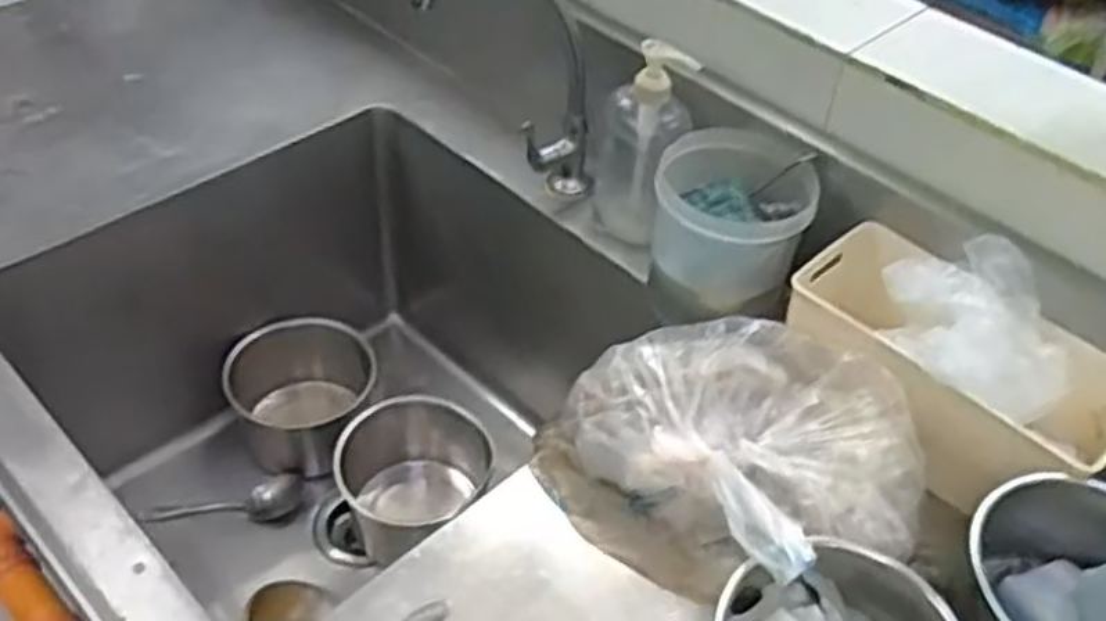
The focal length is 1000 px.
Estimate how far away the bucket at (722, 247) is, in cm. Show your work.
Opposite edges: (724, 127), (724, 314)
Real span ≈ 17.9 cm
Apparent span = 314 − 127 = 187 px
Distance = focal length × real span / apparent span = 1000 × 17.9 / 187 = 95.7 cm
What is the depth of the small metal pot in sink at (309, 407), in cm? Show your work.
Opposite edges: (304, 316), (306, 478)
Real span ≈ 21.1 cm
Apparent span = √((306 − 304)² + (478 − 316)²) = 162 px
Distance = focal length × real span / apparent span = 1000 × 21.1 / 162 = 130.2 cm
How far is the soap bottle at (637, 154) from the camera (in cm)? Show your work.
Opposite edges: (675, 47), (605, 230)
Real span ≈ 20.2 cm
Apparent span = √((675 − 605)² + (230 − 47)²) = 196 px
Distance = focal length × real span / apparent span = 1000 × 20.2 / 196 = 103.1 cm
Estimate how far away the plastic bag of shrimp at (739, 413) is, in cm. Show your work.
Opposite edges: (531, 466), (925, 466)
Real span ≈ 31.0 cm
Apparent span = 925 − 531 = 394 px
Distance = focal length × real span / apparent span = 1000 × 31.0 / 394 = 78.7 cm
